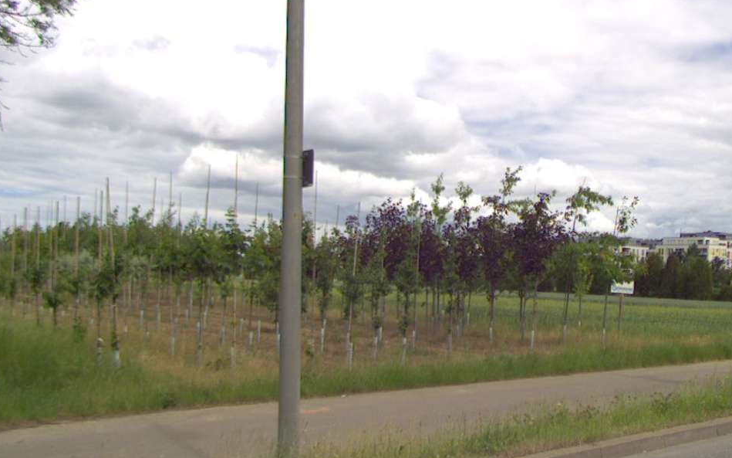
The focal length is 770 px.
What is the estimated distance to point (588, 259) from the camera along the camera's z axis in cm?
2710

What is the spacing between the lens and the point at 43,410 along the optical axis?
10.8m

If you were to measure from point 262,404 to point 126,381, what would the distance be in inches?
134

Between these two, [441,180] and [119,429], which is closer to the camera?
[119,429]

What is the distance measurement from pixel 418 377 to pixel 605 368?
6063 millimetres

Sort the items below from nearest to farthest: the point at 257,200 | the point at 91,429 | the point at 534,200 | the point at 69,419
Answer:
1. the point at 91,429
2. the point at 69,419
3. the point at 257,200
4. the point at 534,200

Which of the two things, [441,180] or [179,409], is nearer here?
[179,409]

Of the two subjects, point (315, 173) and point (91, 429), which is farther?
point (91, 429)

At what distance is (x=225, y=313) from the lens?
41.6 meters

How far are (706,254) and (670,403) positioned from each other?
75142mm

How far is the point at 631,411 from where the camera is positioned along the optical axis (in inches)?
310

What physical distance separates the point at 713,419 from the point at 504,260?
1806 cm

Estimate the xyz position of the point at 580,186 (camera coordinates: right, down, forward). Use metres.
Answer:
(7.59, -1.44, 26.68)

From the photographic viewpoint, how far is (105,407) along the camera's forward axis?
36.9 feet

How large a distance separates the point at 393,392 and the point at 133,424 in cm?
502

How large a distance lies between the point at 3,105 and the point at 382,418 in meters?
6.33

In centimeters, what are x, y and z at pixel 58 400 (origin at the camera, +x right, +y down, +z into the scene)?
(-443, 240, 1138)

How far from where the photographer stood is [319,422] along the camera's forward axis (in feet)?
34.4

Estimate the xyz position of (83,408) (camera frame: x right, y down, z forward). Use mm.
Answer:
(-3980, 2461, 11083)

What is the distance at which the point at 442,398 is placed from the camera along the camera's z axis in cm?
1294

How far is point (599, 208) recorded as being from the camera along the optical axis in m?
25.7

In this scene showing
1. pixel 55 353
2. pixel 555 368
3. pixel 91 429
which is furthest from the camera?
pixel 555 368

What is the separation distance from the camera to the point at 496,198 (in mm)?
25825
